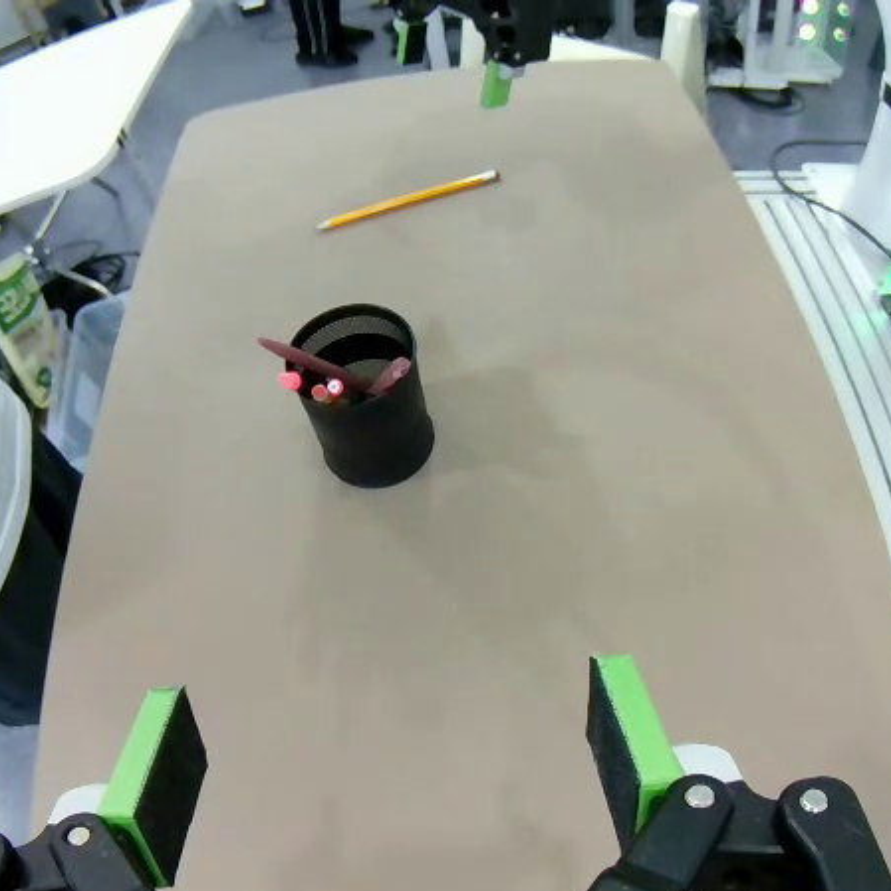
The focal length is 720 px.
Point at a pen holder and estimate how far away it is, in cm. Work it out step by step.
Location: (376, 437)
Opposite edges: (332, 309), (402, 478)
Apparent size = sqrt((402 - 332)**2 + (478 - 309)**2) = 183 px
Actual size ~ 12.4 cm
Depth = focal length * actual size / apparent size = 720 * 12.4 / 183 = 48.8 cm
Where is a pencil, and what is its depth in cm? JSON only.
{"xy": [385, 207], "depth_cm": 64.7}
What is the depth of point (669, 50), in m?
0.909
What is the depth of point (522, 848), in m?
0.374
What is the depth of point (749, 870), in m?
0.091
